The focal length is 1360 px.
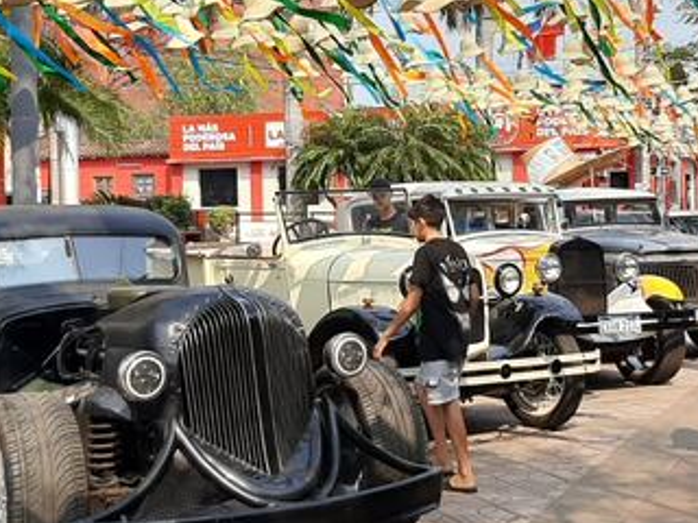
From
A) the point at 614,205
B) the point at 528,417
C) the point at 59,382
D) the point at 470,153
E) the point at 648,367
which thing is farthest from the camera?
the point at 470,153

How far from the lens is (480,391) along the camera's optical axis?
9.28 metres

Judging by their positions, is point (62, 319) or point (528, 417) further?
point (528, 417)

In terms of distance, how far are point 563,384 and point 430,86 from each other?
808 cm

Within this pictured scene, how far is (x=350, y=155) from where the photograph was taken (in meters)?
34.4

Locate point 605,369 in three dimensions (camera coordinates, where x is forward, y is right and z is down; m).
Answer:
(13.36, 2.55, 1.07)

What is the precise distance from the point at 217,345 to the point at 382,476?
1049mm

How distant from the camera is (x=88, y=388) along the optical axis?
6.07m

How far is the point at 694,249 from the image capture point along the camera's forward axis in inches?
547

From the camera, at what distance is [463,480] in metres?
7.60

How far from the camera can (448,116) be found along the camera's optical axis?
3307 centimetres

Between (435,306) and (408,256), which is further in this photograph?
(408,256)

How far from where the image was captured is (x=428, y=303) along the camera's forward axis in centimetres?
730

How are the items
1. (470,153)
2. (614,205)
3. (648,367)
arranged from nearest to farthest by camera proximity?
(648,367) < (614,205) < (470,153)

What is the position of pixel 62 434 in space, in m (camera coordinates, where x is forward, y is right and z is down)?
(5.61, -1.17, 0.71)

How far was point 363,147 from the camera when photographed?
34411 millimetres

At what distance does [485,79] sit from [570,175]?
1427 cm

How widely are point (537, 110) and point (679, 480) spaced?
1223 centimetres

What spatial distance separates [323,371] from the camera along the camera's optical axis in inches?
255

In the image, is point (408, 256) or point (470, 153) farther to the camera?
point (470, 153)

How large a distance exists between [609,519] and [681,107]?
13.5 m

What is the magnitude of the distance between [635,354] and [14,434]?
754cm

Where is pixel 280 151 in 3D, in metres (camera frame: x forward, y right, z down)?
(42.32, -2.12, -3.42)
